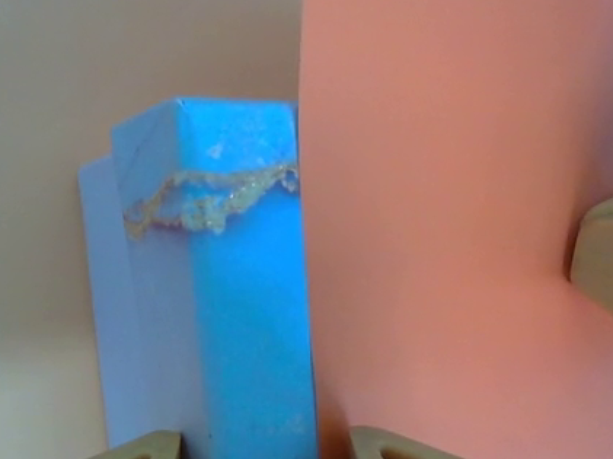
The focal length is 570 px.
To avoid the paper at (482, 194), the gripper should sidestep left.
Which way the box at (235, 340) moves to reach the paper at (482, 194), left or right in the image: right.
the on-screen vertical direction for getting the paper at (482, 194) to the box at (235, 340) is down
